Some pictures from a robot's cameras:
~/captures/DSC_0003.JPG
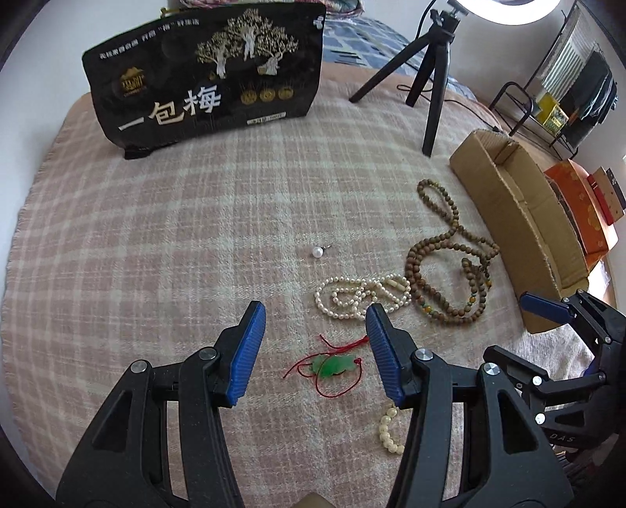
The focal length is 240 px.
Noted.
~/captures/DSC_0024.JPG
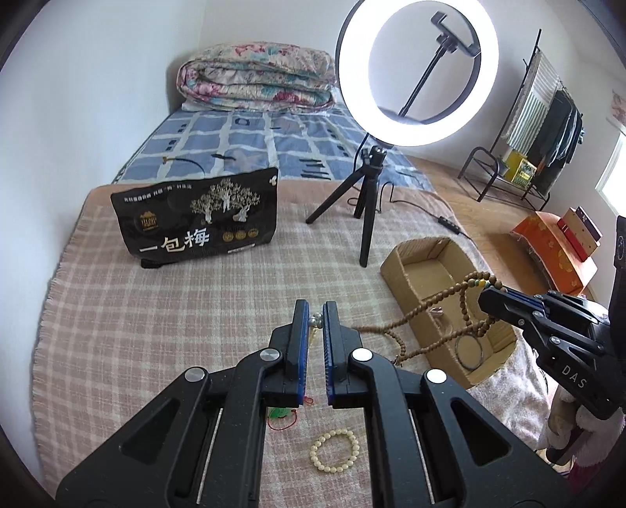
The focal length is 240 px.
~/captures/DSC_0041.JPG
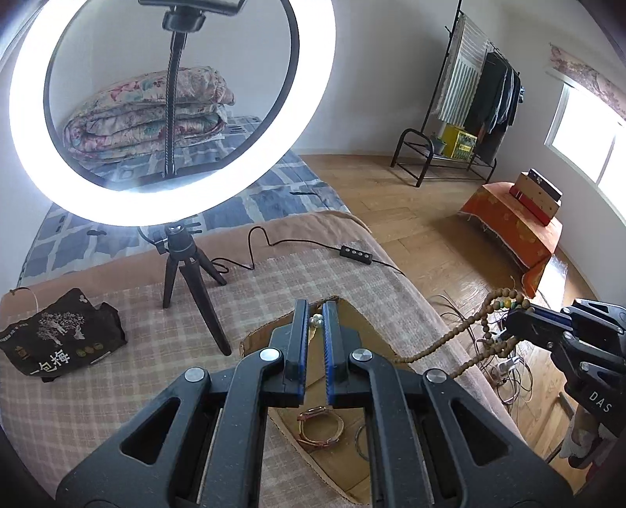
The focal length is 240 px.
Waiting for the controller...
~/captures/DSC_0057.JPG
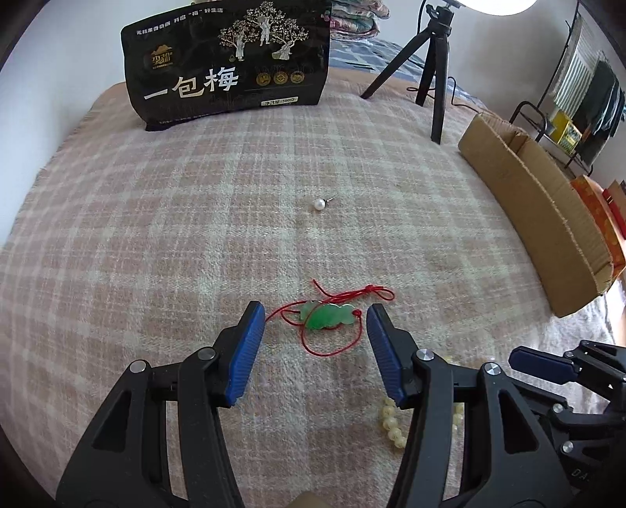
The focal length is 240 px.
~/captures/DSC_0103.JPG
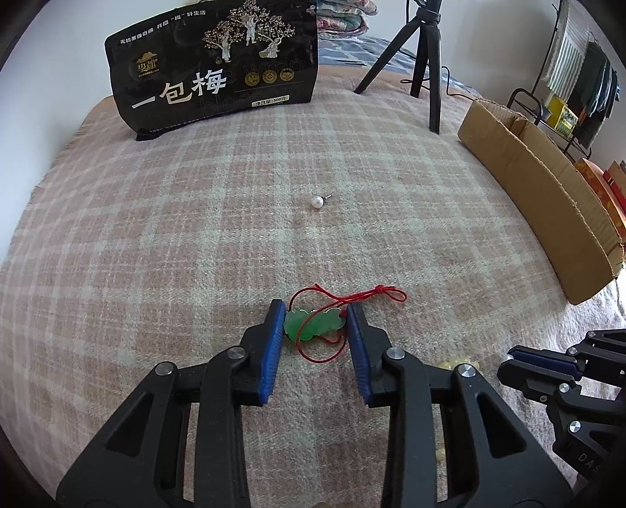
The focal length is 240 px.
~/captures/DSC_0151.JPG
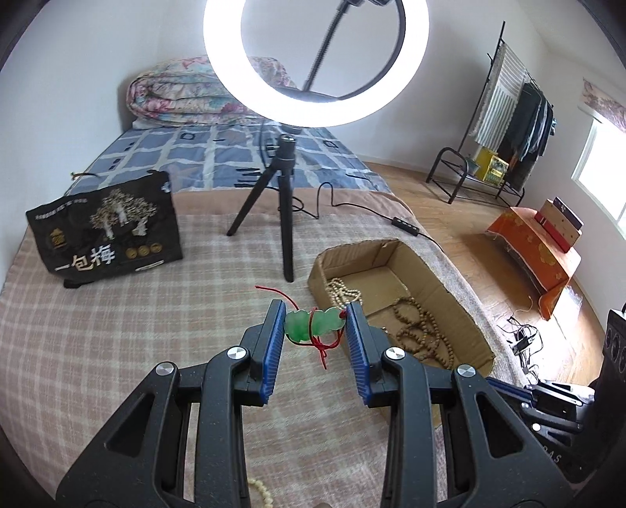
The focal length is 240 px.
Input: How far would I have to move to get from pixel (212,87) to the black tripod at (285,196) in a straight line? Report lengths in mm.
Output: 834
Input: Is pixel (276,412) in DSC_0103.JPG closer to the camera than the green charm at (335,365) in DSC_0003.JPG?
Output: yes
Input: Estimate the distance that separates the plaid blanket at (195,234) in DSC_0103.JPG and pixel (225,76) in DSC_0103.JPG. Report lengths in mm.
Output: 186
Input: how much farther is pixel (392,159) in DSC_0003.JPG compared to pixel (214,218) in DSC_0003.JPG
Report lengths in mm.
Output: 69
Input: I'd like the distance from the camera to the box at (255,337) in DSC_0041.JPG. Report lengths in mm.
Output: 285
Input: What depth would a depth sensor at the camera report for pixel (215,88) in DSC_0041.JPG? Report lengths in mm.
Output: 704
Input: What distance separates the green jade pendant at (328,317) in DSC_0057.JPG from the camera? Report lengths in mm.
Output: 129
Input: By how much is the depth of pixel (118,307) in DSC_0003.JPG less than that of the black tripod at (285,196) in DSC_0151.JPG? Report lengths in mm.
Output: 176
